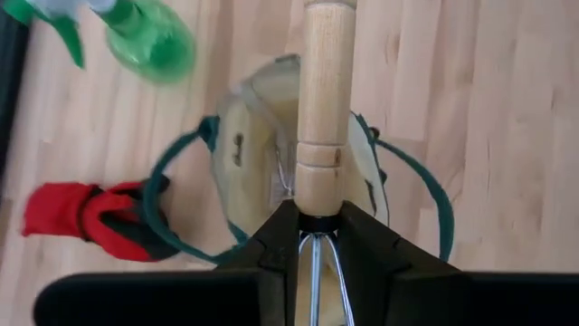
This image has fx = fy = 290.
What's the distance between the point at 393,270 and the point at 47,172, in m? Just the number. Answer: 0.46
What's the as-the-crow-flies distance from the point at 4,172 to the point at 36,96, in m? Just the number. Answer: 0.11
How far does the camera sit from the point at 393,270, in m? Just the number. Answer: 0.06
Compare the depth of the point at 416,148 and the point at 221,152; which is closer to the camera? Answer: point at 221,152
What's the length of the vector from the point at 186,226 to the point at 221,152, in m? Just the number. Answer: 0.18
